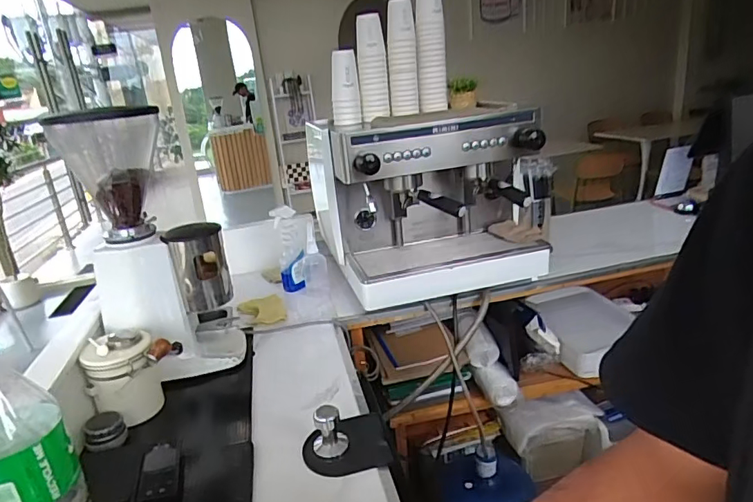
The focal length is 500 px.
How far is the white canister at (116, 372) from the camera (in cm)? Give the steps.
Edges: (111, 332), (135, 426)
True size: about 18.7 cm
Size in pixels = sqrt((135 - 111)^2 + (426 - 332)^2) = 97 px
Distance from the camera = focal length * true size / size in pixels = 500 * 18.7 / 97 = 96.4 cm
